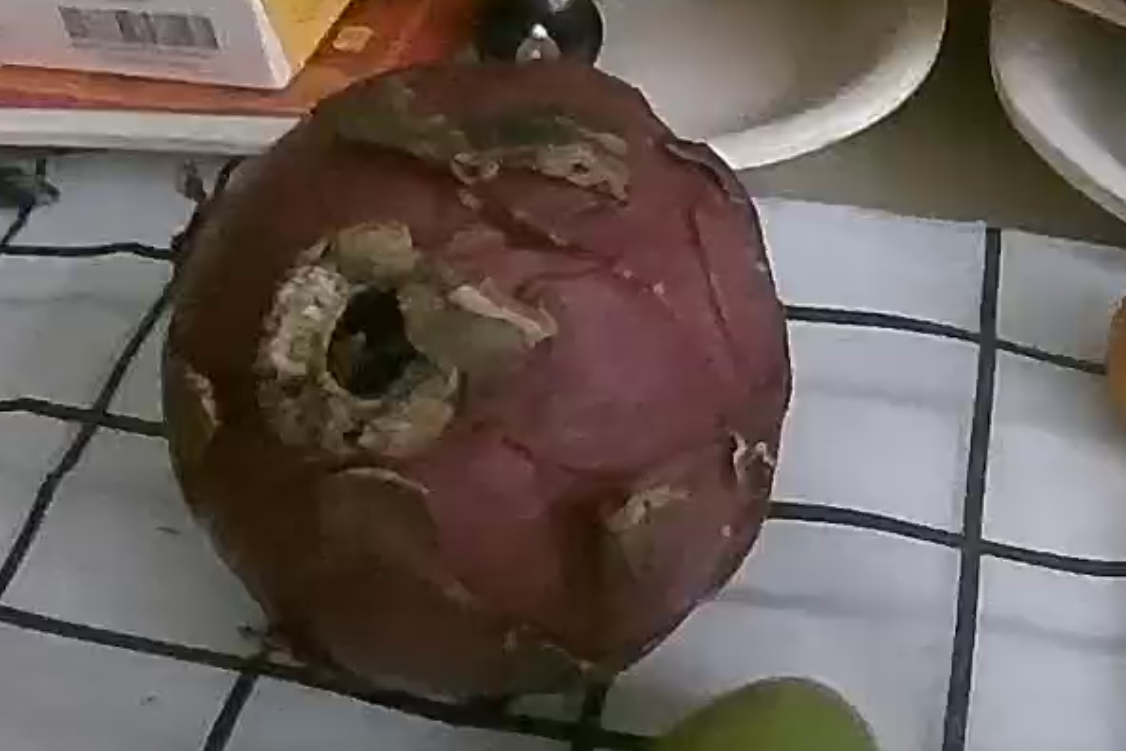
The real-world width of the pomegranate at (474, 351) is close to 7cm.
